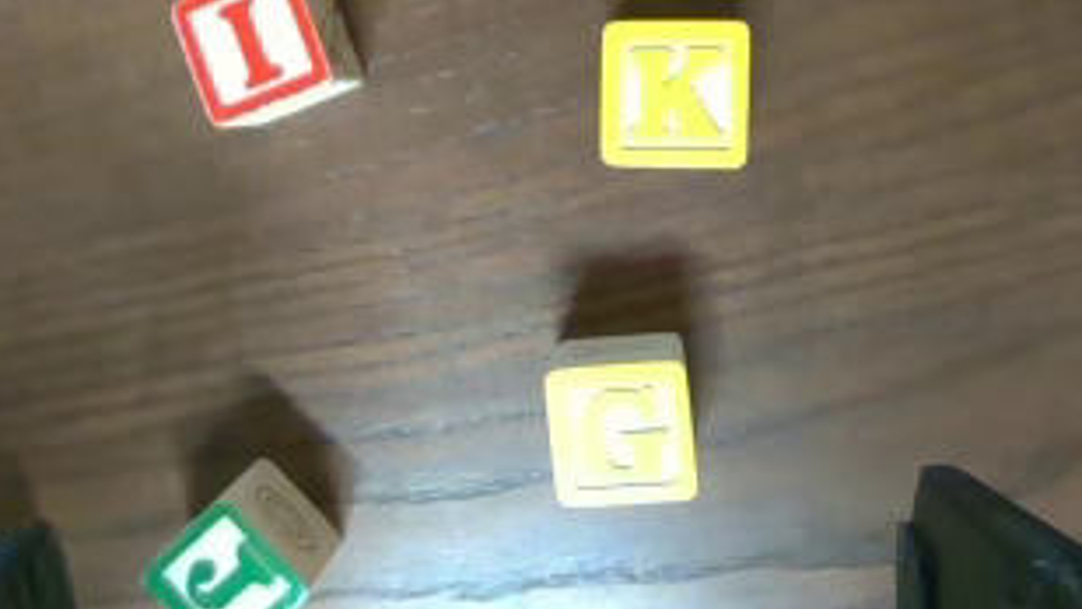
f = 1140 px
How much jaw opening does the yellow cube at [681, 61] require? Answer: 1.2 in
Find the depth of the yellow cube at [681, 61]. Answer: 9.3 in
